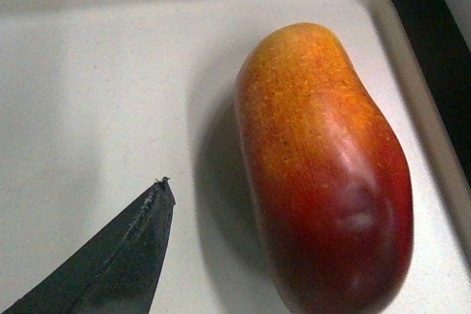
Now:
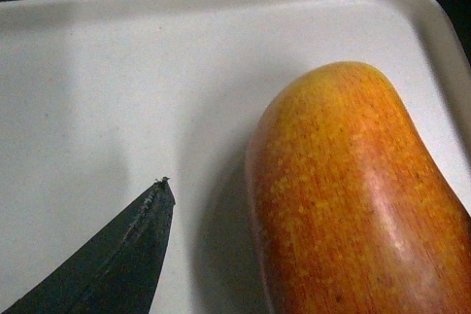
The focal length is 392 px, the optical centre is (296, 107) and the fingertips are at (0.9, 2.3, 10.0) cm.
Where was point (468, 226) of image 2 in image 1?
[378, 118]
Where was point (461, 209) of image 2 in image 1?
[376, 108]
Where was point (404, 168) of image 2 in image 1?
[334, 76]
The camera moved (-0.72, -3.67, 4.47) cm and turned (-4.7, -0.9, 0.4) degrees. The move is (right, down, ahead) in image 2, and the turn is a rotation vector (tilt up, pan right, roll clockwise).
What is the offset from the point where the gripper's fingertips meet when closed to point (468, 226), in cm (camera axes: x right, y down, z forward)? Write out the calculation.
Same point in image 1: (378, 118)
Lens distortion: small
Without the rotation = (378, 118) rotated by (4.7, 0.9, -0.4) degrees = (385, 85)
Parallax in y = 85 - 226 = -141 px
Pixels from centre = 85 - 107 = -22 px
Depth = (focal length · move down - pixels from centre · move ahead) / parallax = (392 · (-3.67) - (-22) · 4.47) / (-141) = (-1438.64 - (-98.34)) / (-141) = -1340.3 / (-141) = 9.5 cm
Right of the camera = (x - centre x) · depth / focal length = (468 - 296) · 9.5 / 392 = 4.2 cm
Down from the camera = (y - centre y) · depth / focal length = (226 - 107) · 9.5 / 392 = 2.9 cm
Offset = (right, down, depth) - fingertips = (4.2, 2.9, 9.5) - (0.9, 2.3, 10.0) = (3.3, 0.6, -0.5) cm
Is that point where the fingertips would close? maybe
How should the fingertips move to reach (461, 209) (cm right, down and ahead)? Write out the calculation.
Same point in image 1: (376, 108)
Lens distortion: small
Without the rotation = (376, 108) rotated by (4.7, 0.9, -0.4) degrees = (383, 75)
Parallax in y = 75 - 209 = -134 px
Pixels from centre = 75 - 107 = -32 px
Depth = (focal length · move down - pixels from centre · move ahead) / parallax = (392 · (-3.67) - (-32) · 4.47) / (-134) = (-1438.64 - (-143.04)) / (-134) = -1295.6 / (-134) = 9.7 cm
Right of the camera = (x - centre x) · depth / focal length = (461 - 296) · 9.7 / 392 = 4.1 cm
Down from the camera = (y - centre y) · depth / focal length = (209 - 107) · 9.7 / 392 = 2.5 cm
Offset = (right, down, depth) - fingertips = (4.1, 2.5, 9.7) - (0.9, 2.3, 10.0) = (3.2, 0.2, -0.3) cm
Is that point where the fingertips would close? maybe
